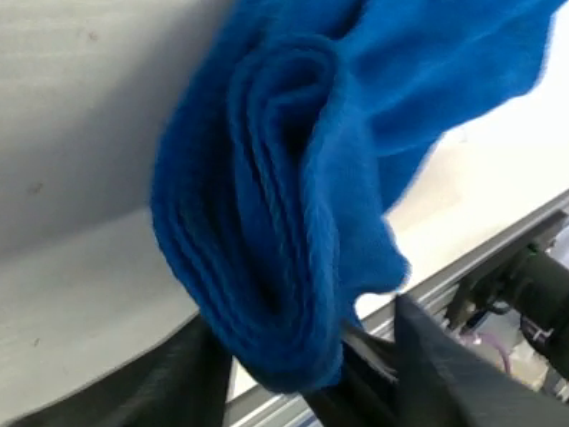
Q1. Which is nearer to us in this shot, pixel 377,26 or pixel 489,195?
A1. Pixel 377,26, I think.

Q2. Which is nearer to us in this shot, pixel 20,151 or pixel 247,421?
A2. Pixel 20,151, I think.

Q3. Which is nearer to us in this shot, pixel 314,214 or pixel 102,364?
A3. Pixel 314,214, I think.

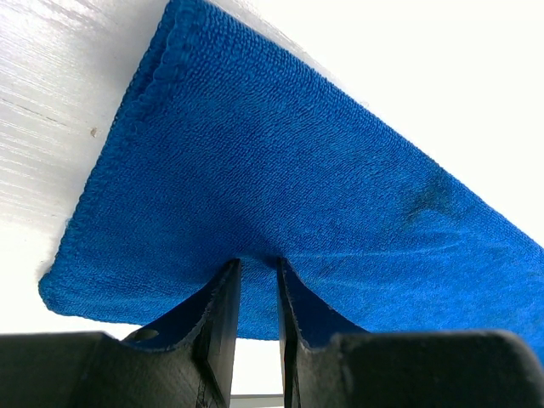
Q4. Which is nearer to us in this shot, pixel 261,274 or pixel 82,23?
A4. Pixel 82,23, I think.

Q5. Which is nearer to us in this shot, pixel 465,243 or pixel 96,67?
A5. Pixel 96,67, I think.

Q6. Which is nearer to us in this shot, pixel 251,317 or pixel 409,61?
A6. Pixel 409,61, I think.

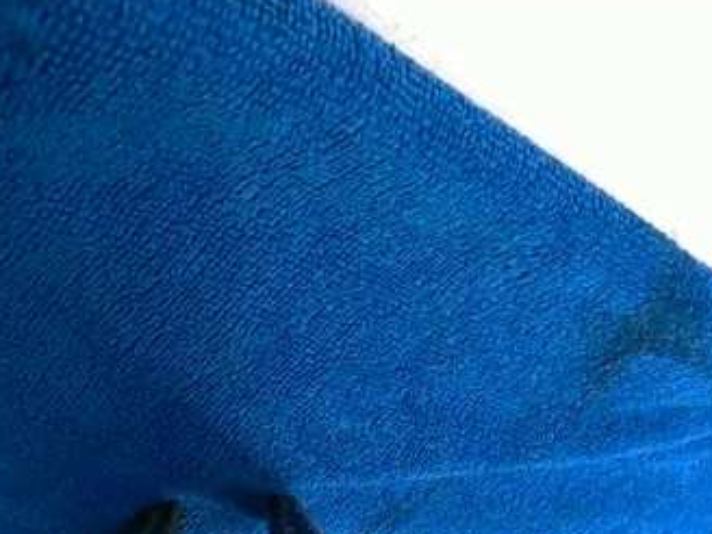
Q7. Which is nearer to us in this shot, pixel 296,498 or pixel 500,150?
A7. Pixel 500,150, I think.

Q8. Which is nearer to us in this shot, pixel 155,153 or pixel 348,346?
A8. Pixel 155,153, I think.

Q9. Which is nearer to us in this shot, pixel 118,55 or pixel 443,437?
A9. Pixel 118,55, I think.

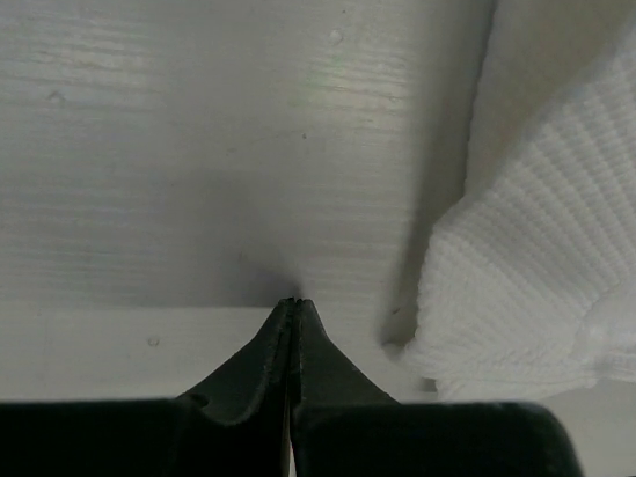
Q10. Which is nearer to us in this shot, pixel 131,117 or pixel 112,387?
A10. Pixel 131,117, I think.

